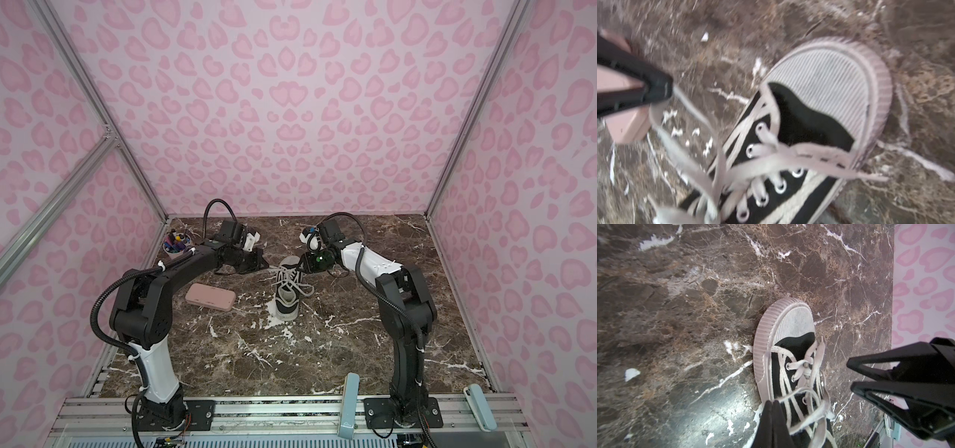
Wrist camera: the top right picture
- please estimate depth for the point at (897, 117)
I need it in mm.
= 149
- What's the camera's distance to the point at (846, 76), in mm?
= 129
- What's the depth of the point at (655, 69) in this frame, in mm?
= 141
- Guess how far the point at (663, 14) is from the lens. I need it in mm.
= 302
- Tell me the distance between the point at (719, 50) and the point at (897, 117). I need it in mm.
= 185
